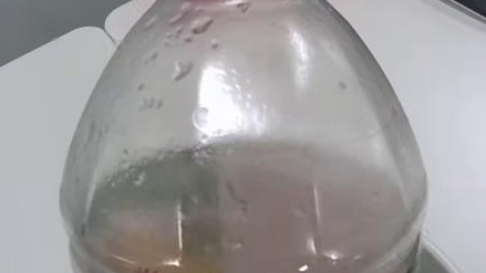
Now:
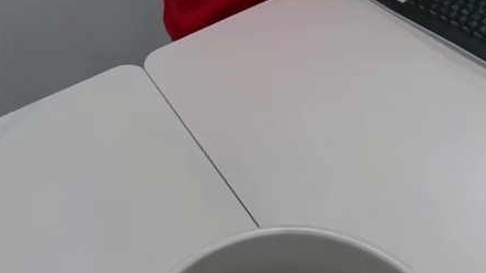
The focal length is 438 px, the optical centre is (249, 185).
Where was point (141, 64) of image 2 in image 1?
[101, 25]
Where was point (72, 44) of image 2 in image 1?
[24, 6]
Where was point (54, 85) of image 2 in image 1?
[10, 52]
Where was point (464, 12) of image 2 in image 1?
out of view
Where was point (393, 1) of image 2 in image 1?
out of view
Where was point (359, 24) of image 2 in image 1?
out of view
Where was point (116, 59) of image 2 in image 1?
[74, 20]
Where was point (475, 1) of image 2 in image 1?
out of view
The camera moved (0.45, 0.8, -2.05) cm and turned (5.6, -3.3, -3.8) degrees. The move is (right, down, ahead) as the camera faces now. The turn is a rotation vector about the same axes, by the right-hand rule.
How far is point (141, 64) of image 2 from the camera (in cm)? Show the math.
Same point in image 1: (101, 25)
Lens distortion: small
With the camera's turn undone = (101, 25) rotated by (-5.6, 3.3, 3.8) degrees = (142, 66)
Disparity in y = 66 - 64 = 2 px, too small to triangulate
Estimated depth ≈ 158.8 cm
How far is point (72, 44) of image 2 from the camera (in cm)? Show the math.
Same point in image 1: (24, 6)
Lens distortion: small
With the camera's turn undone = (24, 6) rotated by (-5.6, 3.3, 3.8) degrees = (72, 45)
Disparity in y = 45 - 44 = 1 px, too small to triangulate
Estimated depth ≈ 140.8 cm
